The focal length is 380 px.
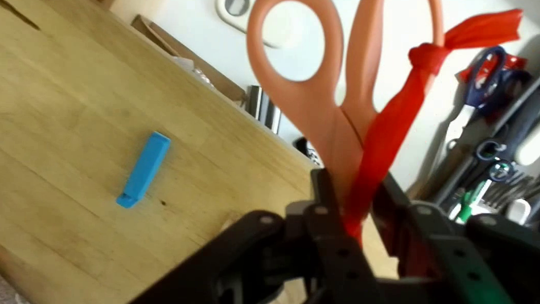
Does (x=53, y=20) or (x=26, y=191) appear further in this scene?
(x=26, y=191)

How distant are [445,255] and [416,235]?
0.017m

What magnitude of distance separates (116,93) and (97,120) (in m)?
0.027

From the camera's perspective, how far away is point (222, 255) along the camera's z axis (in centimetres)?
10.2

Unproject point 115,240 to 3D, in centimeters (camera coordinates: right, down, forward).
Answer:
(-12.8, 7.4, 31.7)

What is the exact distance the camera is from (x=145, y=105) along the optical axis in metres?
0.297

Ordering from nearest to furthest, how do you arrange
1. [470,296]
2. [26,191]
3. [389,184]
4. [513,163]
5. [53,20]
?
[470,296], [389,184], [53,20], [26,191], [513,163]

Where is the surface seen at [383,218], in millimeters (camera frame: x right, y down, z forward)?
(44, 26, 146)

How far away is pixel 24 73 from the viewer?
300mm

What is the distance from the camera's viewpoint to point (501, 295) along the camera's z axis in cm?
7.8

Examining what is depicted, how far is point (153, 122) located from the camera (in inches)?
11.77

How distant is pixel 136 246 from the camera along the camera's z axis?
0.316 meters

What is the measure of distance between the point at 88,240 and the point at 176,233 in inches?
2.98

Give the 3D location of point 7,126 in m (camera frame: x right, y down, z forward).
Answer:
(-0.209, -0.020, 0.307)

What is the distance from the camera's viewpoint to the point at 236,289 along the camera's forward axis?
10.3 centimetres

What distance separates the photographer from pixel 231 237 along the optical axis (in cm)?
11.1

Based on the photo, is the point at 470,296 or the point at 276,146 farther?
the point at 276,146

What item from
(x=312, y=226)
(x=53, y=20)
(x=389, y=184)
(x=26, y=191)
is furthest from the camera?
(x=26, y=191)

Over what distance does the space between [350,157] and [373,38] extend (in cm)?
4.9

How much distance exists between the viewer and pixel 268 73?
161 mm

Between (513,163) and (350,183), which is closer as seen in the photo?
(350,183)

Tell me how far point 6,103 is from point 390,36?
39.9 cm

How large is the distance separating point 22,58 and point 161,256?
189 millimetres
